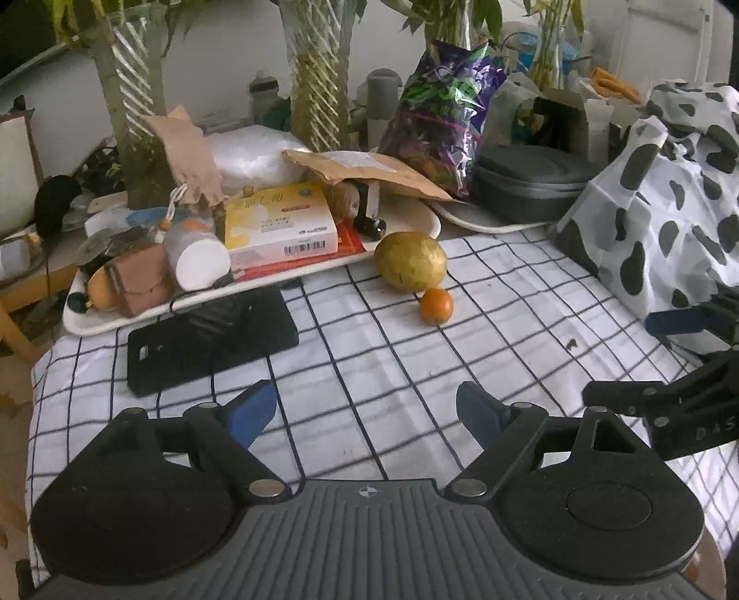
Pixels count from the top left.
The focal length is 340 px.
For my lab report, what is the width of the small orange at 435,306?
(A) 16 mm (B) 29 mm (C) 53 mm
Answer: (B) 29 mm
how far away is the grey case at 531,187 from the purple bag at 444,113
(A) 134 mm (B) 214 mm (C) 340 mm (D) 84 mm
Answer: (A) 134 mm
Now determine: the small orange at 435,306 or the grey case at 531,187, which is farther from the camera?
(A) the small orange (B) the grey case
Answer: (B) the grey case
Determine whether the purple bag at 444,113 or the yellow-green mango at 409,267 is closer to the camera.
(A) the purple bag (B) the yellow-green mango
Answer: (B) the yellow-green mango
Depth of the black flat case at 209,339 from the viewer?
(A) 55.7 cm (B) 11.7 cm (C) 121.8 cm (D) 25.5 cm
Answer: (D) 25.5 cm
